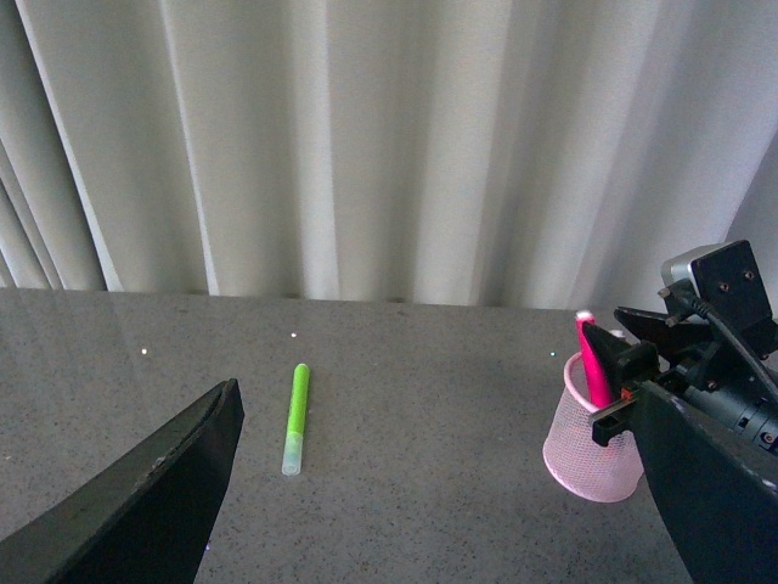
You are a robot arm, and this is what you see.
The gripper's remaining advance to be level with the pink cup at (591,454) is 7.5 in.
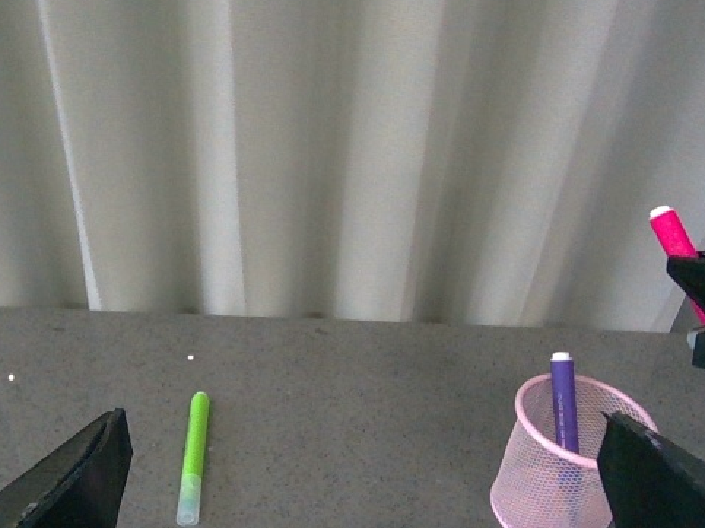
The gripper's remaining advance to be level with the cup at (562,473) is 7.3 in.
